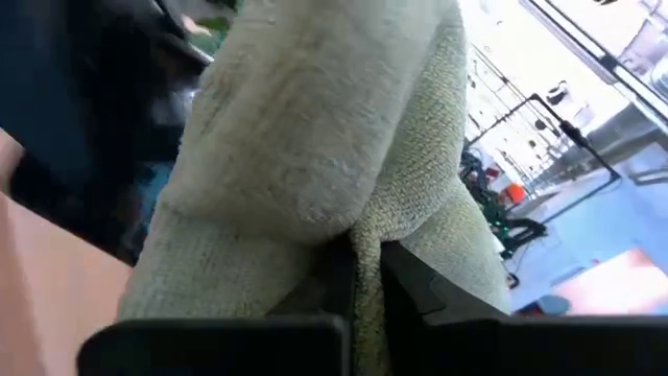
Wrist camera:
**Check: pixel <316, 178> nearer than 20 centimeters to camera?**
Yes

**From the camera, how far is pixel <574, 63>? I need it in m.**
3.261 meters

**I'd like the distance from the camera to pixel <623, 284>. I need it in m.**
3.209 meters

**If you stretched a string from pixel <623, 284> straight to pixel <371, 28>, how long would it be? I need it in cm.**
430.3 centimeters

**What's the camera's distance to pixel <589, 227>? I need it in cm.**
340.2 centimeters

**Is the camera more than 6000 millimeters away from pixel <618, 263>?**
No

